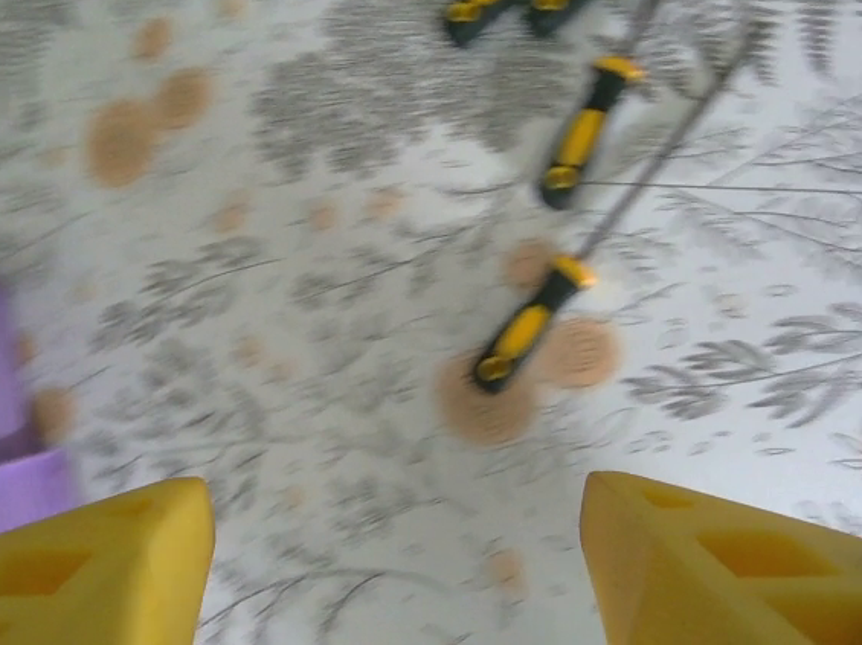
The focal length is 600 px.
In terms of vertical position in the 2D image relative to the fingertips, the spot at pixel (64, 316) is further up.
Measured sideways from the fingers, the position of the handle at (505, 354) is 0.043 metres right.
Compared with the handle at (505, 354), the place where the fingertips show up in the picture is lower.
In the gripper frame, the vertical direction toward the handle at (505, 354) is down.
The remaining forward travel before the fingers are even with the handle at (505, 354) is 0.120 metres.
